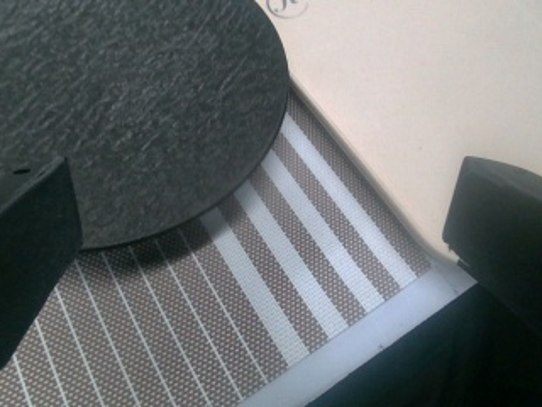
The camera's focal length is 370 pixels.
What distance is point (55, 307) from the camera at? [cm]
16.1 cm.
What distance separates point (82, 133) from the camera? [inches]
7.4 in.
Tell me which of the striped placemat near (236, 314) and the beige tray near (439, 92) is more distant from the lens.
The beige tray.
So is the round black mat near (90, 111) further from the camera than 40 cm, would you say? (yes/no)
No.
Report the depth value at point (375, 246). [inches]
7.7 in.
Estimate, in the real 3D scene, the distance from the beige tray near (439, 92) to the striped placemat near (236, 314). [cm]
18.7 cm.
